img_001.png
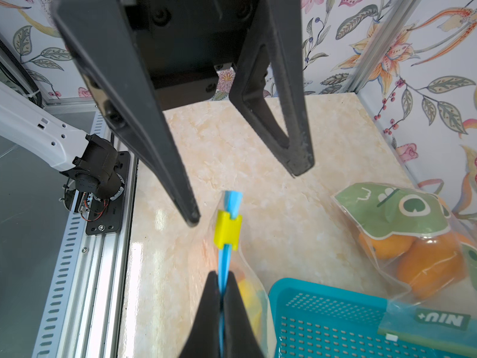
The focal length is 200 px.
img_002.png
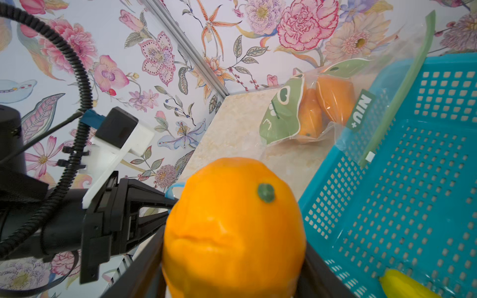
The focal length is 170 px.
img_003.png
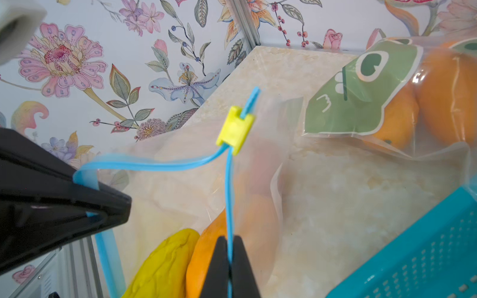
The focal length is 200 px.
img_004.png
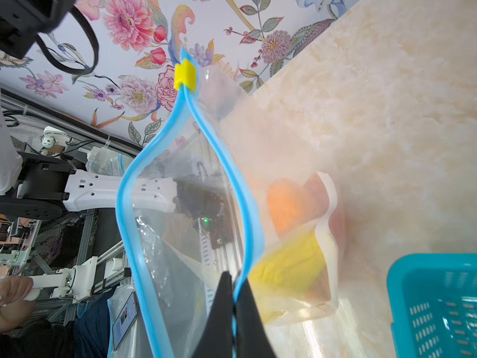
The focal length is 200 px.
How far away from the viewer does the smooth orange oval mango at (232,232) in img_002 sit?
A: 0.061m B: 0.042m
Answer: A
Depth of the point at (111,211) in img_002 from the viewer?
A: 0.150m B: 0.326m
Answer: A
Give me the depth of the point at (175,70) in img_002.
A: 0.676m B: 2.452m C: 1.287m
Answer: A
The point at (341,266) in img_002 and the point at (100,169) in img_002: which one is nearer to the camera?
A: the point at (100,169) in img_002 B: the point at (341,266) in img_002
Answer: B
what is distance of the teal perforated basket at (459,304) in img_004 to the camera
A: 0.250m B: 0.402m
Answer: A
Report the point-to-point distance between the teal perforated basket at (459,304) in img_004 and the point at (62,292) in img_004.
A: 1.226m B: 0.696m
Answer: A
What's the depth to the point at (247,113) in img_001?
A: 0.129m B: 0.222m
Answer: A
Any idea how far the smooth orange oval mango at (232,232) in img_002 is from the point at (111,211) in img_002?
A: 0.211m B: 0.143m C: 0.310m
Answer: B
